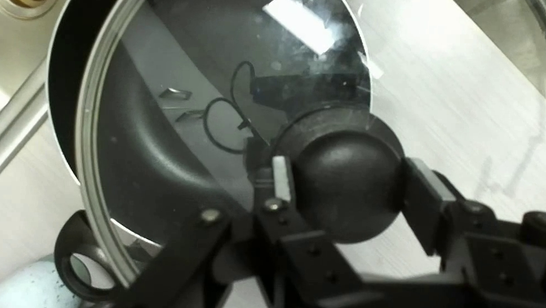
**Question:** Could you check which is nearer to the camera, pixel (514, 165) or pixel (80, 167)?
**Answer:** pixel (80, 167)

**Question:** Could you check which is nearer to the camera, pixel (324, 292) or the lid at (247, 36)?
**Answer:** pixel (324, 292)

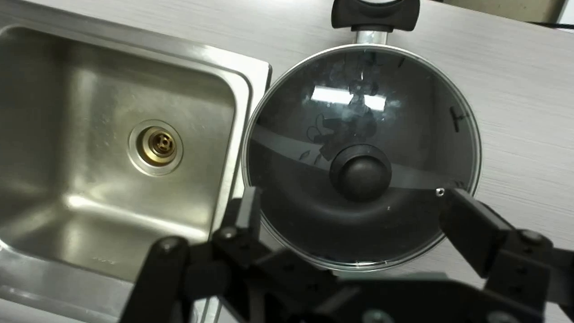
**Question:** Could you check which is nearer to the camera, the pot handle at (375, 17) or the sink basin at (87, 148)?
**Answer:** pot handle

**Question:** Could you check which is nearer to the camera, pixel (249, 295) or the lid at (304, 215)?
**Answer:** pixel (249, 295)

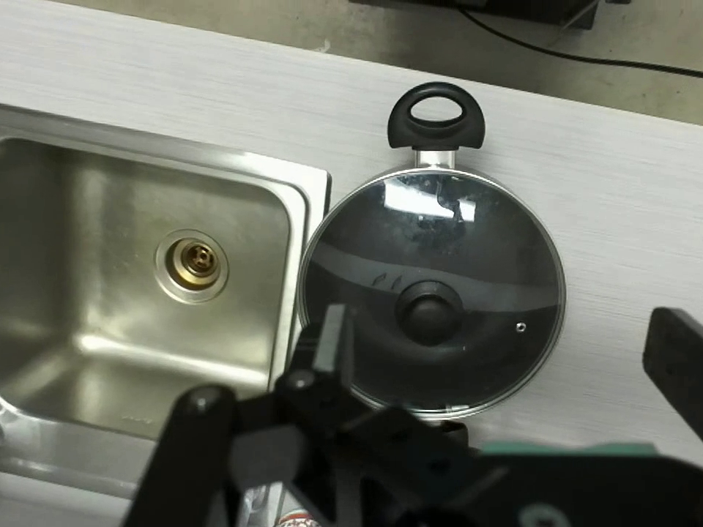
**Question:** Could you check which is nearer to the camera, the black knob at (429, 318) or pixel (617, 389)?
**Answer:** black knob at (429, 318)

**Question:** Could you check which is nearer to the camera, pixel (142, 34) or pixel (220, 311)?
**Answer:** pixel (142, 34)

